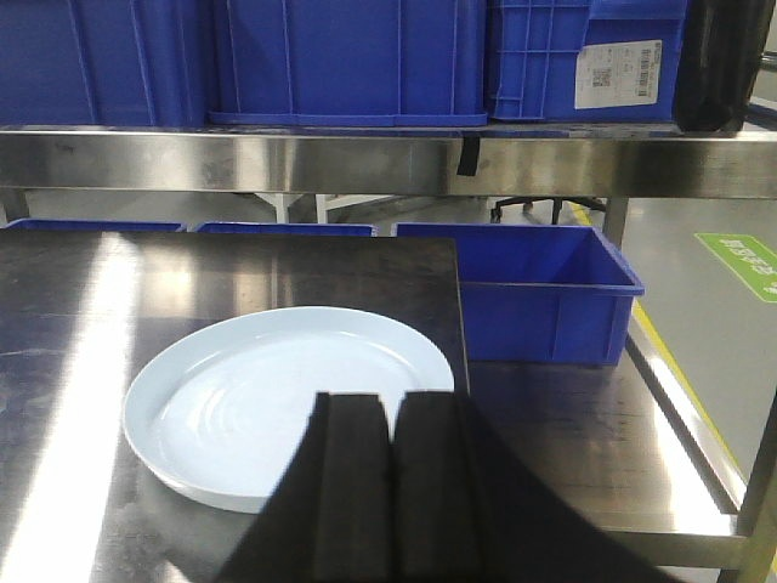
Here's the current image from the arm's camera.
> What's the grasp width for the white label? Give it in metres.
0.100
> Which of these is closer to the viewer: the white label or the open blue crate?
white label
